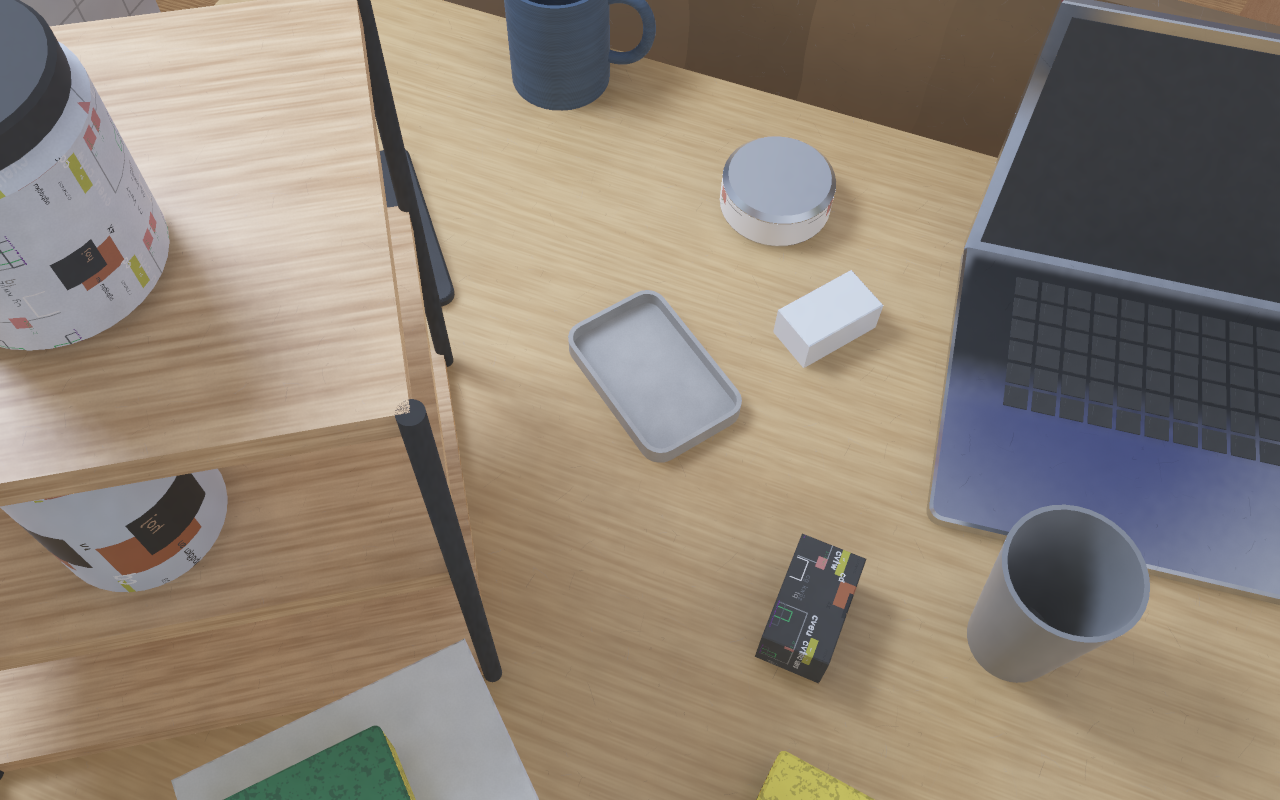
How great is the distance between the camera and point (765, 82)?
39.79 inches

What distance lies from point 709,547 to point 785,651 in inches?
3.68

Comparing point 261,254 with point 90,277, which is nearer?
point 90,277

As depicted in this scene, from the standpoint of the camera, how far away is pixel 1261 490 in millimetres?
747

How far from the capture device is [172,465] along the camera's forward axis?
40.6 centimetres

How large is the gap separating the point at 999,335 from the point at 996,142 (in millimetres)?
248

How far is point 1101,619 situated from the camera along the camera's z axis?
2.107 ft

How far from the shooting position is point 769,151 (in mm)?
856

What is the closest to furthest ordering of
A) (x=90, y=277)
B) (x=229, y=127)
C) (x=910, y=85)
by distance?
(x=90, y=277) < (x=229, y=127) < (x=910, y=85)

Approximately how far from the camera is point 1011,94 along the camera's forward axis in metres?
0.926

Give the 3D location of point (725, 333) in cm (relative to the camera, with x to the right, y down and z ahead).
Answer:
(6.1, -4.8, 81.5)

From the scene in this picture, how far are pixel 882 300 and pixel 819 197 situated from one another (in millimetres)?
89

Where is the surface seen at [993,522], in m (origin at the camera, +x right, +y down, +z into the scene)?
(0.228, 0.079, 0.731)

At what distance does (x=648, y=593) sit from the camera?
0.715 m

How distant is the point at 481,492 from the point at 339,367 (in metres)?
0.338

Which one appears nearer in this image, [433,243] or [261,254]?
[261,254]

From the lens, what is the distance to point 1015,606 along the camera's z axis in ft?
1.970
